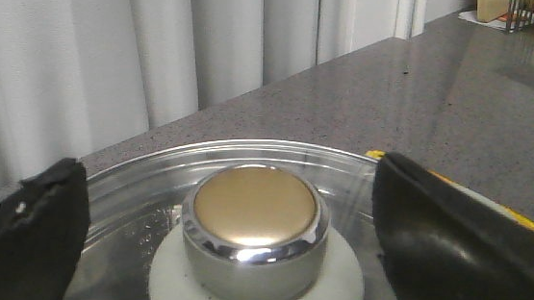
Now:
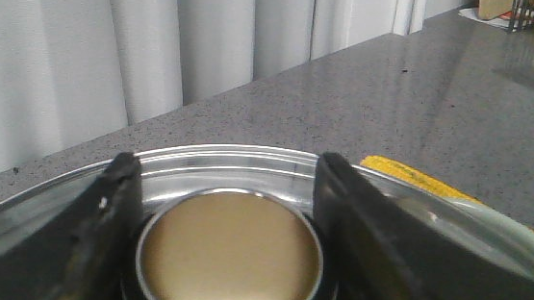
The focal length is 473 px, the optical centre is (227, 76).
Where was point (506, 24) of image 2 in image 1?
[504, 25]
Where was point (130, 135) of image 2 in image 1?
[152, 137]
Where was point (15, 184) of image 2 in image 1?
hidden
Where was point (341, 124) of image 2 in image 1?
[345, 123]
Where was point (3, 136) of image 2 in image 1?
[40, 140]
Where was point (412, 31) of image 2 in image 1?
[413, 34]
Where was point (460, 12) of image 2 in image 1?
[459, 16]
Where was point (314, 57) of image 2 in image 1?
[319, 62]
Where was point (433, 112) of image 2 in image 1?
[431, 111]
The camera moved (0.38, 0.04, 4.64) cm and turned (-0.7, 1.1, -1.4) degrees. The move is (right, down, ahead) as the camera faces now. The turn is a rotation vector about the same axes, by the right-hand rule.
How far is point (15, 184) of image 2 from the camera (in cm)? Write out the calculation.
In image 1: hidden, so can't triangulate
Estimated depth ≈ 42.6 cm
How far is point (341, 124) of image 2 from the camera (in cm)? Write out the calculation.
In image 1: (345, 123)
Lens distortion: small
Corrected for the turn = (345, 123) rotated by (0.7, -1.1, 1.4) degrees = (334, 120)
Shift in x = 334 − 341 = -7 px, too small to triangulate
Estimated depth ≈ 52.8 cm
